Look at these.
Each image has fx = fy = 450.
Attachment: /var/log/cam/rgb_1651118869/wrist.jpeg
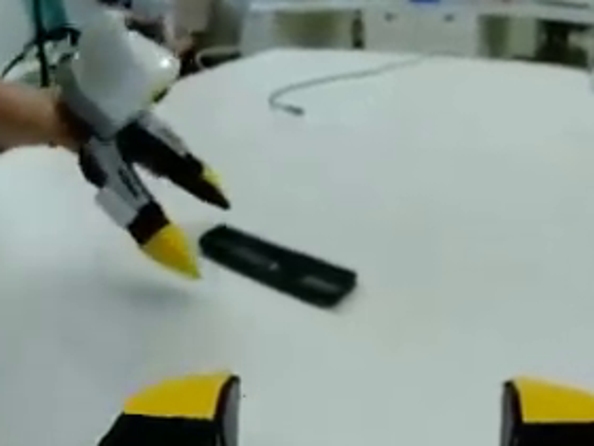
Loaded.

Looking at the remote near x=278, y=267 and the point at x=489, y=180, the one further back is the point at x=489, y=180.
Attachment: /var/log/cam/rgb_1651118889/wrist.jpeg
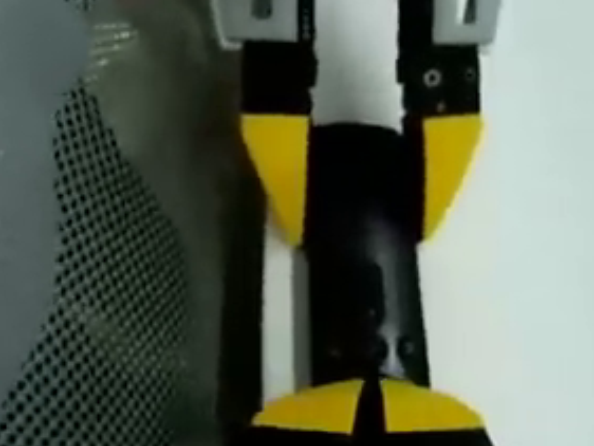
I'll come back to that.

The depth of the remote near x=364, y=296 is 0.135 m.
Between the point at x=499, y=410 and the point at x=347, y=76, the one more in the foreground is the point at x=499, y=410.
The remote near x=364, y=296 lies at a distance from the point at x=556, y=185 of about 0.107 m.
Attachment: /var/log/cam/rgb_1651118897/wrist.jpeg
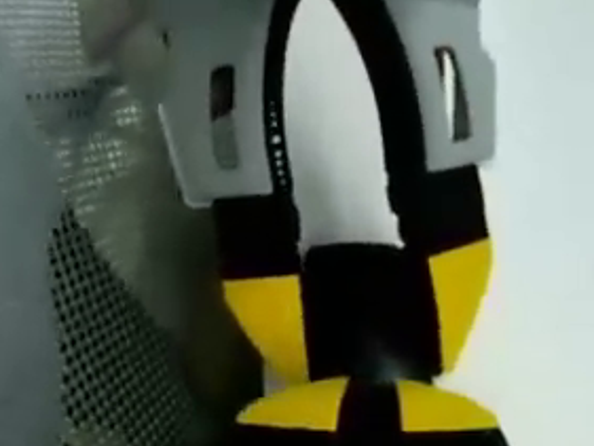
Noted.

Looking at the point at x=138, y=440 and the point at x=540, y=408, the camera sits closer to the point at x=540, y=408.
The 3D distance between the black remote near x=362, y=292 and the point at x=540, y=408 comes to 0.078 m.
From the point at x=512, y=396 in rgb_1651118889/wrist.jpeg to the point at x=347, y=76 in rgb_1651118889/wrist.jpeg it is 0.152 m.
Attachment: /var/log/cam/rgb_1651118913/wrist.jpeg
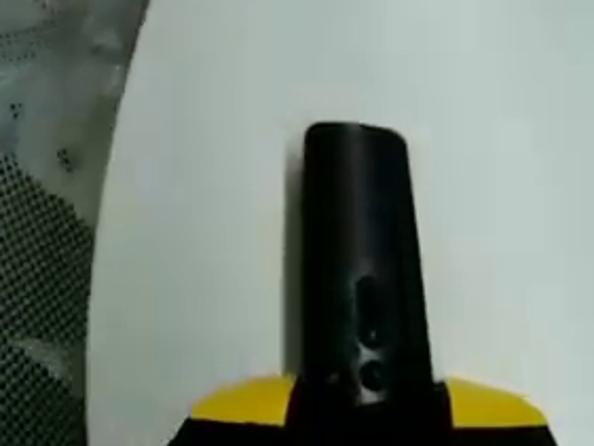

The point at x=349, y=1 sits 0.203 m from the camera.
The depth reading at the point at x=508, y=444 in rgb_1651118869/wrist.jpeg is 0.083 m.
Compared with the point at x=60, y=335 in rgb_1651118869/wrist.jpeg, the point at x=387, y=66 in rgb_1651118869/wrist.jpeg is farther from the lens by 0.667 m.
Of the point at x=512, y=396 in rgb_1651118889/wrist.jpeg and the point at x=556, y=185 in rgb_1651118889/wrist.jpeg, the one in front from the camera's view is the point at x=512, y=396 in rgb_1651118889/wrist.jpeg.
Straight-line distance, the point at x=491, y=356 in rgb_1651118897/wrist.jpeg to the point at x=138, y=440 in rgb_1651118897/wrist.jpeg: 0.135 m.
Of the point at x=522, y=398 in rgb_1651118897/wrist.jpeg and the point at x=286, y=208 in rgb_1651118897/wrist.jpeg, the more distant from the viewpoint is the point at x=522, y=398 in rgb_1651118897/wrist.jpeg.
